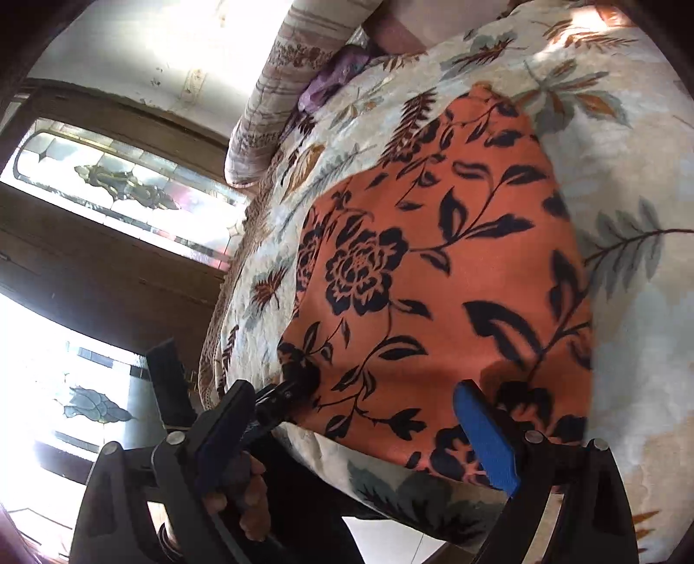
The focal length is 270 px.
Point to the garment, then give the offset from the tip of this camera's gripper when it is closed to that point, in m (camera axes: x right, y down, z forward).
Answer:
[433, 269], offset (0.046, -0.057, 0.019)

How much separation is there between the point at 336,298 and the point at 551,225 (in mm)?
158

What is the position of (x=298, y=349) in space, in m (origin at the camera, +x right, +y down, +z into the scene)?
(-0.046, 0.039, 0.225)

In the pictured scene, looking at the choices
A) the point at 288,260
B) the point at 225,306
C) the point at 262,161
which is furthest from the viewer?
the point at 262,161

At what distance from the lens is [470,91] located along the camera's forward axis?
15.2 cm

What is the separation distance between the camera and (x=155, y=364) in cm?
15.8

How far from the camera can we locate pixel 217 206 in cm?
98.3

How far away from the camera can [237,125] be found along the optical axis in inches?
21.91

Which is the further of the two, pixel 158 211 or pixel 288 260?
pixel 158 211

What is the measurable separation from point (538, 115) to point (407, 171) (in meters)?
0.150

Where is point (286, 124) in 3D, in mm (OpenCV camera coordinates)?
(-177, -480, 577)

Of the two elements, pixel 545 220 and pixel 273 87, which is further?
pixel 273 87

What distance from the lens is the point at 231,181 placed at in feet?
2.473

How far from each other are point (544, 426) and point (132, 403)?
3.360 ft

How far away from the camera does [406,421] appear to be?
139mm

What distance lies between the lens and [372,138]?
34.9cm

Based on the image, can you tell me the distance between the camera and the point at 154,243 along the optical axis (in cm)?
79.4

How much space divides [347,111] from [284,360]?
1.638ft
